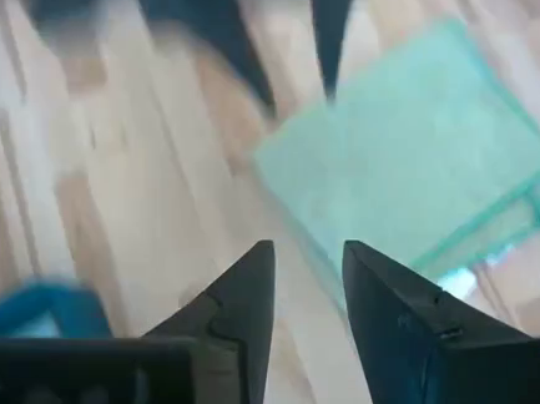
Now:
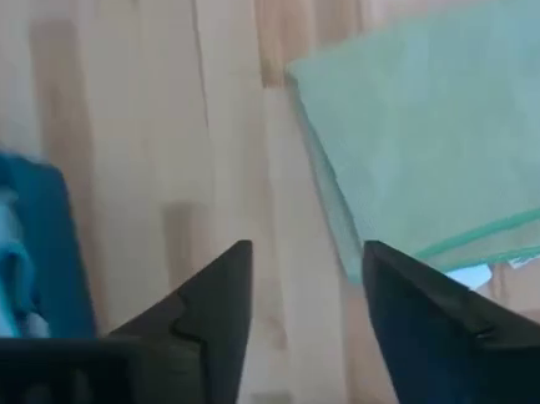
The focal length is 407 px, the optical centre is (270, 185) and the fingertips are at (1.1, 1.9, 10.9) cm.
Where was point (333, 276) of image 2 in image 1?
[332, 315]
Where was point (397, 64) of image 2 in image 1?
[333, 127]
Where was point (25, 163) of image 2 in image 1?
[64, 293]
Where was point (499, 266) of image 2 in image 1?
[480, 266]
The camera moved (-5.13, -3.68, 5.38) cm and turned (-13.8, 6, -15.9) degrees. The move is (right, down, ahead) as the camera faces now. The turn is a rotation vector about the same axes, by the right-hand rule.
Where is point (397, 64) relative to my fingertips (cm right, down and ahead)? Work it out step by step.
Match in image 1: (333, 127)
Lens distortion: small
Corrected for the turn = (333, 127) rotated by (13.8, -6, 15.9) degrees = (321, 39)
Disparity in x = 321 − 397 = -76 px
Pixels from centre = 321 − 270 = 51 px
Depth = (focal length × move right − pixels from centre × move ahead) / disparity = (407 × (-5.13) − 51 × 5.38) / (-76) = (-2087.91 − 274.38) / (-76) = -2362.29 / (-76) = 31.1 cm
Right of the camera ≈ 9.7 cm
Down from the camera ≈ -9.4 cm
Offset = (right, down, depth) − fingertips = (9.7, -9.4, 31.1) − (1.1, 1.9, 10.9) = (8.6, -11.3, 20.2) cm
Between the fingers? no
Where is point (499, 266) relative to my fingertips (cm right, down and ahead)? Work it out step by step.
Match in image 1: (480, 266)
Lens distortion: small
Corrected for the turn = (480, 266) rotated by (13.8, -6, 15.9) degrees = (409, 211)
Disparity in x = 409 − 499 = -90 px
Pixels from centre = 409 − 270 = 139 px
Depth = (focal length × move right − pixels from centre × move ahead) / disparity = (407 × (-5.13) − 139 × 5.38) / (-90) = (-2087.91 − 747.82) / (-90) = -2835.73 / (-90) = 31.5 cm
Right of the camera ≈ 17.9 cm
Down from the camera ≈ 6.3 cm
Offset = (right, down, depth) − fingertips = (17.9, 6.3, 31.5) − (1.1, 1.9, 10.9) = (16.8, 4.4, 20.6) cm
Between the fingers? no
